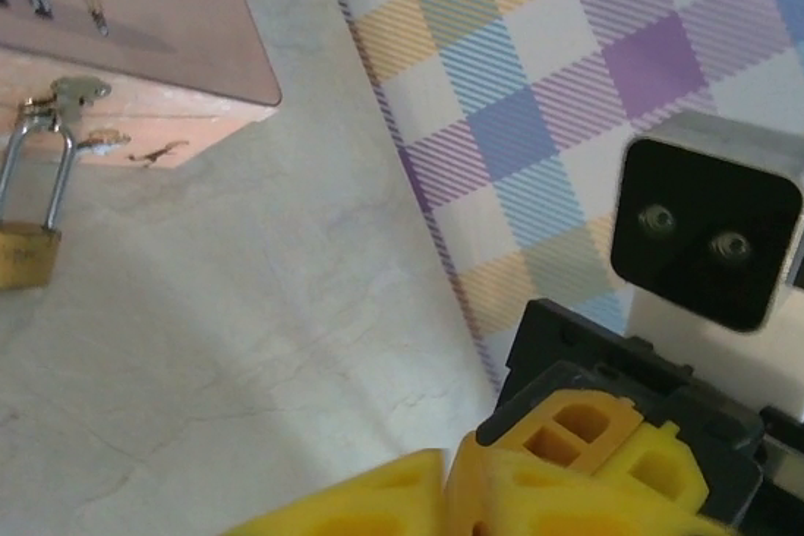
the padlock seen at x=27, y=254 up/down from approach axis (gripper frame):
2.8 centimetres down
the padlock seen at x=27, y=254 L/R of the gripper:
left
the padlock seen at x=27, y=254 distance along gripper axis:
14.5 centimetres
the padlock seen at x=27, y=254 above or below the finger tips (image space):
above
